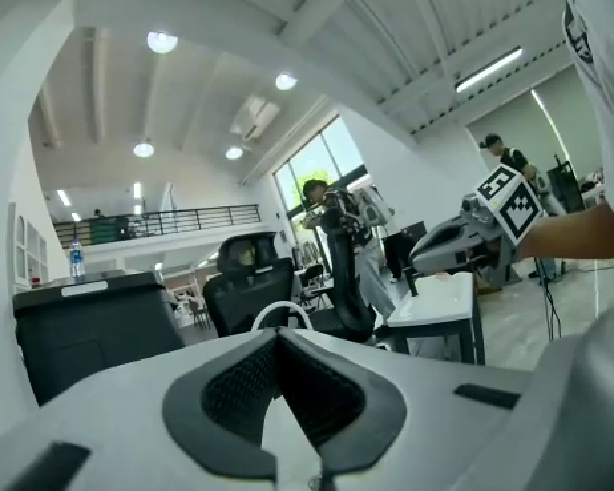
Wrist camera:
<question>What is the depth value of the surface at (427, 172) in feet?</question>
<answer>13.0 feet</answer>
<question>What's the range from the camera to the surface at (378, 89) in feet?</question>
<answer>7.3 feet</answer>
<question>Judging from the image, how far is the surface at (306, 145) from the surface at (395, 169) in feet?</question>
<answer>9.2 feet</answer>
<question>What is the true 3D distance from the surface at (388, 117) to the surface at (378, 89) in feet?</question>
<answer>1.8 feet</answer>
